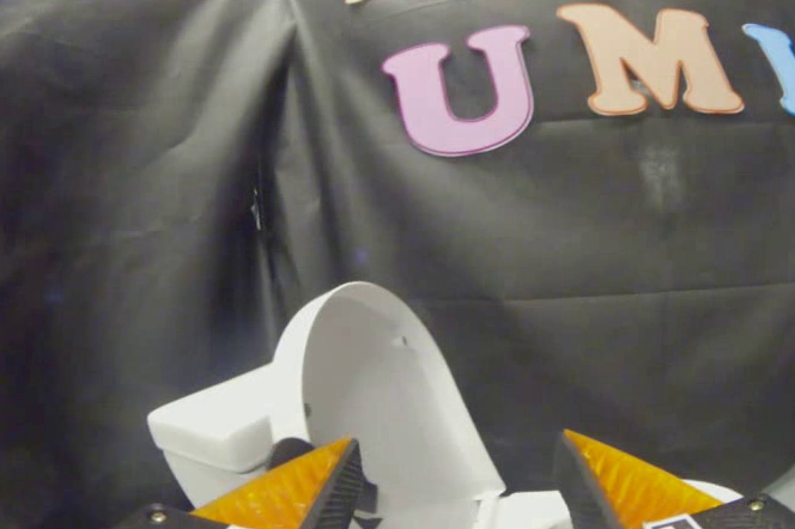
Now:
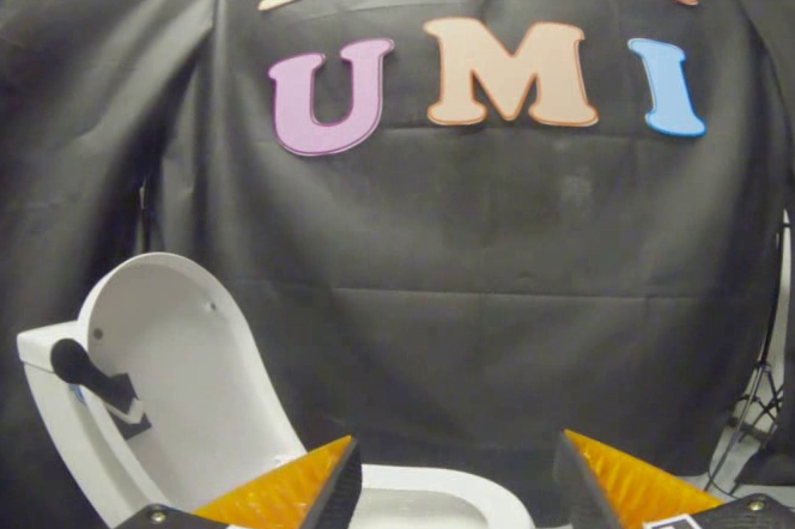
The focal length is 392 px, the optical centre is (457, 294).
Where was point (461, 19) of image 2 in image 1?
[592, 5]
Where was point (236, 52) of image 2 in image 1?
[331, 50]
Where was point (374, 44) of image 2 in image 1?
[506, 32]
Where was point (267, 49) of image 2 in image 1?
[372, 44]
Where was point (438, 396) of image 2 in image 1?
[626, 405]
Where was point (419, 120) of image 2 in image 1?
[570, 112]
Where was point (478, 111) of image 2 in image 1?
[638, 100]
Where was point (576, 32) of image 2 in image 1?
[699, 18]
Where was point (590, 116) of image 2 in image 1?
[737, 102]
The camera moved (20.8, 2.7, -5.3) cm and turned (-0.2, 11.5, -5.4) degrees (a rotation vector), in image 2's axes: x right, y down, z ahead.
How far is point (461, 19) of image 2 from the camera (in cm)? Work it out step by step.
In image 1: (592, 5)
Lens distortion: too large to triangulate
Depth ≈ 67.2 cm
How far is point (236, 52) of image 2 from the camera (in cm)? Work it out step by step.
In image 1: (331, 50)
Lens distortion: too large to triangulate
Depth ≈ 72.3 cm
